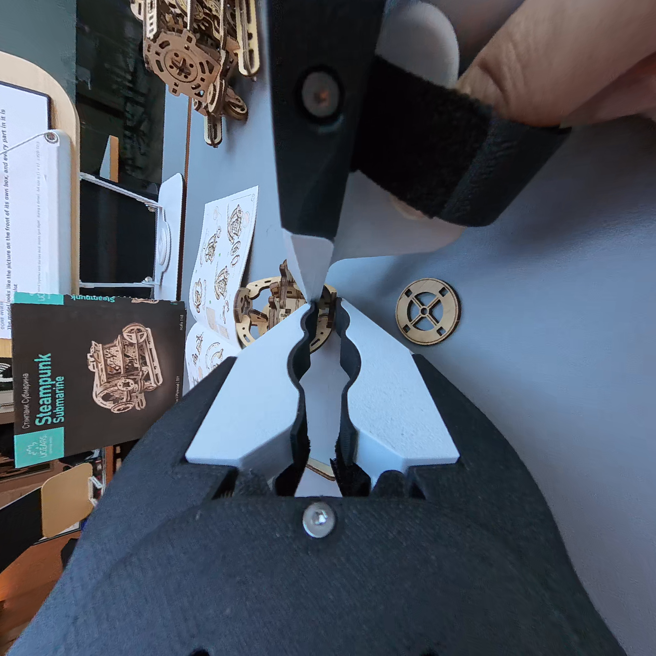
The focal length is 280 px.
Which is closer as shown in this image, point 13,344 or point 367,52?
point 367,52

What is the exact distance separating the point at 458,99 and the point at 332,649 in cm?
9.0

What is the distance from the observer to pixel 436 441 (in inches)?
2.66

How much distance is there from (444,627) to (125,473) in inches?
2.63

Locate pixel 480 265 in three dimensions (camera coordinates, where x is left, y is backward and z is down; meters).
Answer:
(-0.060, -0.109, -0.025)

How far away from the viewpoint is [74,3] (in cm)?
274.2

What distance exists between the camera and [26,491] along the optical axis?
11.762 ft

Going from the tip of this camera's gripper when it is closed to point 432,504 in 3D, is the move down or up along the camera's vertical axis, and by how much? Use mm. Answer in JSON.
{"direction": "down", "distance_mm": 48}

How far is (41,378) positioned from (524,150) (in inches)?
17.75

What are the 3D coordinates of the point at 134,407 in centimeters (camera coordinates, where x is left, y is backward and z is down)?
(26.5, -37.7, 10.9)

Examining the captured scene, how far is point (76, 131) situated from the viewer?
32.8 centimetres

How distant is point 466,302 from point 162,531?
0.117m

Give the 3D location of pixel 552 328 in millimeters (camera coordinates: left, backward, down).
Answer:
(-75, -92, 0)

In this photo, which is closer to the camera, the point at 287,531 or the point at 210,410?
the point at 287,531

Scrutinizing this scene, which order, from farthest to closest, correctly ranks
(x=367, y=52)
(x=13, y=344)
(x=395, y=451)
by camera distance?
(x=13, y=344) → (x=395, y=451) → (x=367, y=52)

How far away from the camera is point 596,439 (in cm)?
8.4

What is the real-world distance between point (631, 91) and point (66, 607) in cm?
14.5

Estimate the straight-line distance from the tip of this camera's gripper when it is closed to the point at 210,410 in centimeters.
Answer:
9.1

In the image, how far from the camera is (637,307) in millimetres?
78

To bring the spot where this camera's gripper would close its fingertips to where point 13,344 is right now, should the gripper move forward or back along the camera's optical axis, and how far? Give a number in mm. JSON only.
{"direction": "forward", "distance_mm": 137}

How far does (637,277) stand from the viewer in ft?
0.256

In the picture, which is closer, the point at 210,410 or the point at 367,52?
the point at 367,52

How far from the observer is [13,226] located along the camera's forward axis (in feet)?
1.052

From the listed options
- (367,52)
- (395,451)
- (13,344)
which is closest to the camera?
(367,52)

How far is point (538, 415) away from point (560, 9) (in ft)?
0.337

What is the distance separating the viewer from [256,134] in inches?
9.65

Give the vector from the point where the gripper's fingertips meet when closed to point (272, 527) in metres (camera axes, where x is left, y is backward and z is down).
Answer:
(0.009, 0.104, 0.050)
